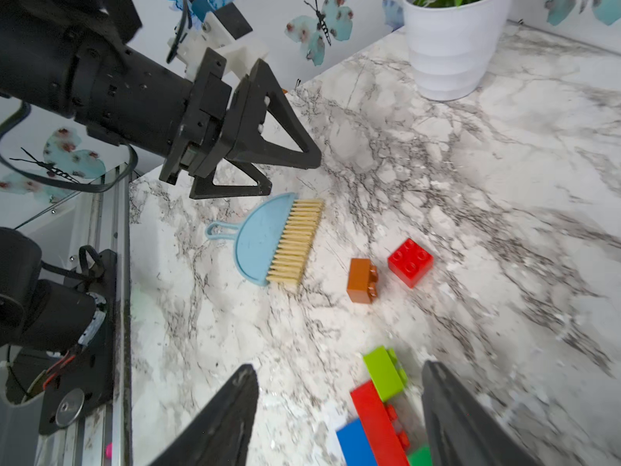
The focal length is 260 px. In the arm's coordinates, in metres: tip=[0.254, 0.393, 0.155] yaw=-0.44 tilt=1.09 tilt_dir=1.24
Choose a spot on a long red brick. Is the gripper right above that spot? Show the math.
Long red brick: pixel (378, 423)
Going straight down, the gripper lands at: (369, 404)
Gap right in the picture ≈ 0.005 m
Gap up in the picture ≈ -0.010 m
Picture right, in the arm's axes = (cos(yaw), sin(yaw)) = (cos(-0.44), sin(-0.44)) = (0.905, -0.426)
Picture up, in the arm's axes = (-sin(yaw), cos(yaw)) = (0.426, 0.905)
Move = gap right × picture right + gap up × picture up = 0.005 × (0.905, -0.426) + (-0.010) × (0.426, 0.905) = (0.000, -0.011) m
New position = tip + move = (0.254, 0.393) + (0.000, -0.011) = (0.254, 0.382) m
Length of the move = √(0.000² + (-0.011)²) = 0.011 m
Lined up (within 0.02 m)? 0.011 < 0.02, so yes
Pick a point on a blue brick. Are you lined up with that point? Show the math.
Blue brick: pixel (356, 443)
Going straight down, the gripper lands at: (369, 404)
Gap right in the picture ≈ -0.011 m
Gap up in the picture ≈ -0.021 m
Picture right, in the arm's axes = (cos(yaw), sin(yaw)) = (cos(-0.44), sin(-0.44)) = (0.905, -0.426)
Picture up, in the arm's axes = (-sin(yaw), cos(yaw)) = (0.426, 0.905)
Move = gap right × picture right + gap up × picture up = -0.011 × (0.905, -0.426) + (-0.021) × (0.426, 0.905) = (-0.019, -0.014) m
New position = tip + move = (0.254, 0.393) + (-0.019, -0.014) = (0.235, 0.379) m
Length of the move = √((-0.019)² + (-0.014)²) = 0.024 m
Lined up (within 0.02 m)? 0.024 ≥ 0.02, so no
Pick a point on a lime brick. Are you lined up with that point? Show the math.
Lime brick: pixel (382, 373)
Going straight down, the gripper lands at: (369, 404)
Gap right in the picture ≈ 0.011 m
Gap up in the picture ≈ 0.019 m
Picture right, in the arm's axes = (cos(yaw), sin(yaw)) = (cos(-0.44), sin(-0.44)) = (0.905, -0.426)
Picture up, in the arm's axes = (-sin(yaw), cos(yaw)) = (0.426, 0.905)
Move = gap right × picture right + gap up × picture up = 0.011 × (0.905, -0.426) + 0.019 × (0.426, 0.905) = (0.018, 0.013) m
New position = tip + move = (0.254, 0.393) + (0.018, 0.013) = (0.272, 0.406) m
Length of the move = √(0.018² + 0.013²) = 0.022 m
Lined up (within 0.02 m)? 0.022 ≥ 0.02, so no
